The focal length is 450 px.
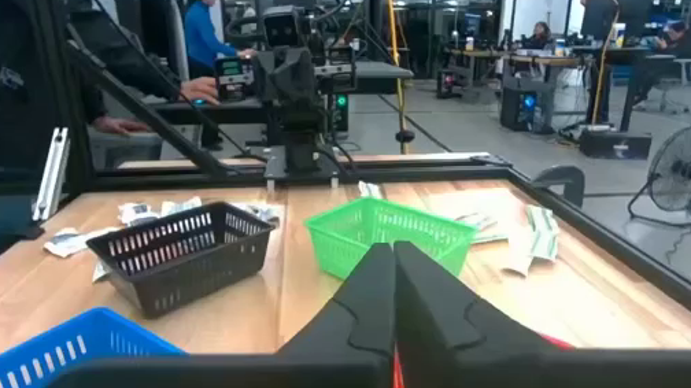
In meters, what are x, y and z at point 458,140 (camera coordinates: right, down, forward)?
(1.042, -0.493, 4.065)

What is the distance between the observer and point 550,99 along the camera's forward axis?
4.40 meters

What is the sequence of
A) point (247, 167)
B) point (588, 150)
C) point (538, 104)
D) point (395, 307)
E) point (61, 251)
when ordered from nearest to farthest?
point (395, 307) → point (61, 251) → point (247, 167) → point (588, 150) → point (538, 104)

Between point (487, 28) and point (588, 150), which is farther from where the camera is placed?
point (487, 28)

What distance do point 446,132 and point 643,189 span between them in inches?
75.00

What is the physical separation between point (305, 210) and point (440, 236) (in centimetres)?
23.6

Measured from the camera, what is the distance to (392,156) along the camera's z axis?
887mm

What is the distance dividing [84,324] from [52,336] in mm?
20

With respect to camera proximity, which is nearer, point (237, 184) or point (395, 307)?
point (395, 307)

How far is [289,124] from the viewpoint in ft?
2.33

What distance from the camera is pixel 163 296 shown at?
406 millimetres

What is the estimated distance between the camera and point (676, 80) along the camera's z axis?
4.57 meters

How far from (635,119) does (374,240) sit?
501.0cm

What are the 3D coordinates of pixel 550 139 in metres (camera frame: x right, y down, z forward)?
(2.008, -0.538, 4.294)

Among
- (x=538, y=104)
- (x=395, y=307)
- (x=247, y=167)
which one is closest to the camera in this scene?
(x=395, y=307)

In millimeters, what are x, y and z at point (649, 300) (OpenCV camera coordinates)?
(300, 106, 432)

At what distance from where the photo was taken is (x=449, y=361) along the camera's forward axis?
6.4 cm

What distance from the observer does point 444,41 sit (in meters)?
4.65

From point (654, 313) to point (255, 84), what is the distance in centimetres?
51.3

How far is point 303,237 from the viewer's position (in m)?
0.57

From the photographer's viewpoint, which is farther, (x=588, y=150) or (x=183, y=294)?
(x=588, y=150)

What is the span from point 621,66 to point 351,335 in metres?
4.97

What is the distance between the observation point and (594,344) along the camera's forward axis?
37.4cm
